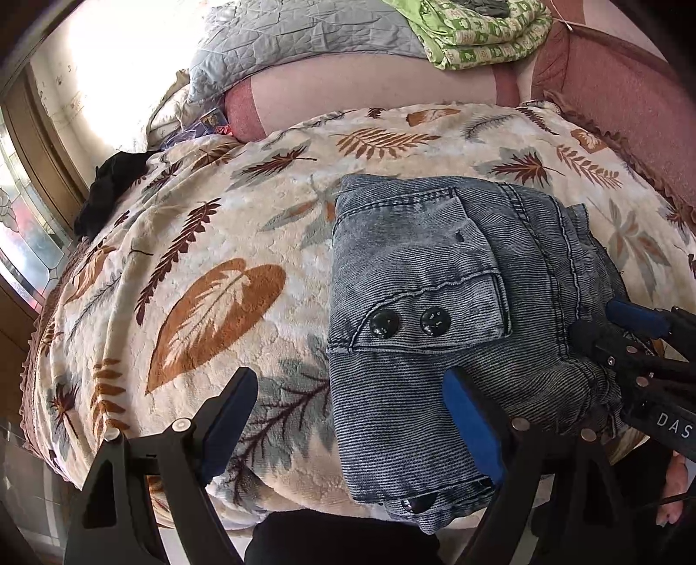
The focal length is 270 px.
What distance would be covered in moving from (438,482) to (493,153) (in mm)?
402

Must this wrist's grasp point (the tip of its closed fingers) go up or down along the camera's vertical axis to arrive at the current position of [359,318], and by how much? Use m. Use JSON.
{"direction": "up", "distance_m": 0.025}

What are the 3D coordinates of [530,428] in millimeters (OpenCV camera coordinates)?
(58, 40, 62)

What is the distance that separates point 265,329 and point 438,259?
0.12m

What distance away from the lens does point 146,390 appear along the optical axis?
170 millimetres

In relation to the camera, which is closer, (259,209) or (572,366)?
(572,366)

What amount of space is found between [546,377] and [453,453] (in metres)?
0.06

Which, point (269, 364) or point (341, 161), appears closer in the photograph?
point (269, 364)

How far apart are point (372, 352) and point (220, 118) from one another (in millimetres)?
725

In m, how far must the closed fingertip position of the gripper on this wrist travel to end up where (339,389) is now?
0.01

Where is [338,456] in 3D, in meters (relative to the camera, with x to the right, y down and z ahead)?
(-0.005, 0.092, 0.136)

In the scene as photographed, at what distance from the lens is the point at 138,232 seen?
0.30 meters

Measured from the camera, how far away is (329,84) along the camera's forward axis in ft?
1.57

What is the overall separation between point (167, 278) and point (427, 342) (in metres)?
0.29

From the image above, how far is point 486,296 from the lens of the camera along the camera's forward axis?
0.365 feet

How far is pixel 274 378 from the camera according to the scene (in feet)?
0.51

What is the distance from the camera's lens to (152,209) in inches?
12.82

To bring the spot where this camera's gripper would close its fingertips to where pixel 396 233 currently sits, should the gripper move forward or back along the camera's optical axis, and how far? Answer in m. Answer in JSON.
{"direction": "forward", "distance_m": 0.031}

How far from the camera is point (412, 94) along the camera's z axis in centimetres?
49.3

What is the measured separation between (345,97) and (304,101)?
9.7cm

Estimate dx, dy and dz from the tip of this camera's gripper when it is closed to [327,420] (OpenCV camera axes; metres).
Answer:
(-0.011, 0.036, 0.013)

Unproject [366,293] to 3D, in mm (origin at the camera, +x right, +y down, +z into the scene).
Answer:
(10, -3, 137)

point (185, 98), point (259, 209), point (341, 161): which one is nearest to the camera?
point (259, 209)

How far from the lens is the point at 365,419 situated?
10.6 cm

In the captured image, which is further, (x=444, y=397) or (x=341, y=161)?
(x=341, y=161)

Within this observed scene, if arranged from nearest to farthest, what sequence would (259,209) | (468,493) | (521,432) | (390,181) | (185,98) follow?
1. (521,432)
2. (468,493)
3. (390,181)
4. (259,209)
5. (185,98)

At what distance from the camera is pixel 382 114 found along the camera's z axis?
47.1 centimetres
